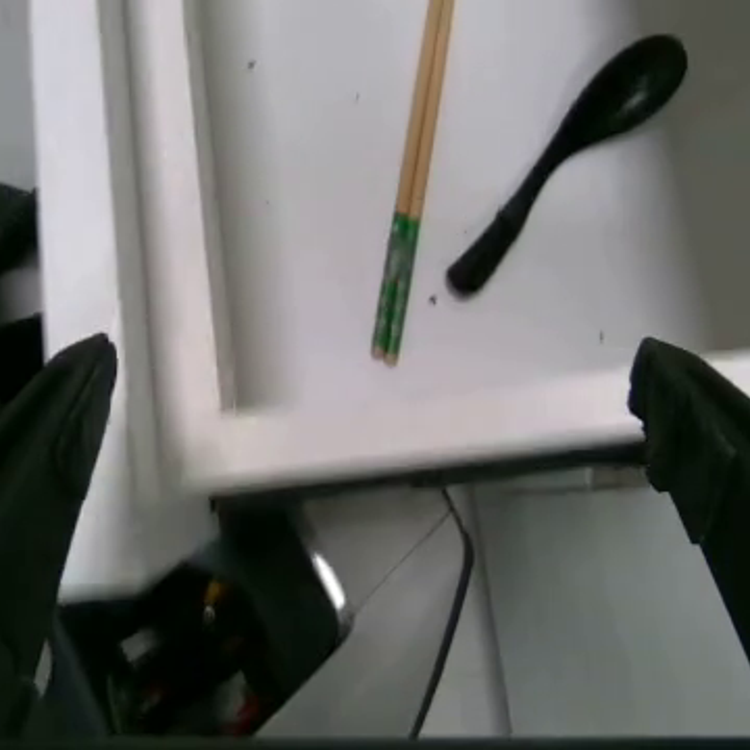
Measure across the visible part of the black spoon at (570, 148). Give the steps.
Physical size ≈ 17.3 cm
Endpoints: (448, 271), (678, 41)
Size in the image = sqrt((678 - 448)^2 + (271 - 41)^2) = 325 px
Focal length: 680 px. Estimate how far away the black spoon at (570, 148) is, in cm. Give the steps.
Depth = focal length * physical size / size in the image = 680 * 17.3 / 325 = 36.2 cm
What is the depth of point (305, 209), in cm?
34.8
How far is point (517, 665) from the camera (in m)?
0.492
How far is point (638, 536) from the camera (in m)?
0.315
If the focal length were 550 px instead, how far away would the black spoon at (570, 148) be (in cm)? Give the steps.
Depth = focal length * physical size / size in the image = 550 * 17.3 / 325 = 29.3 cm
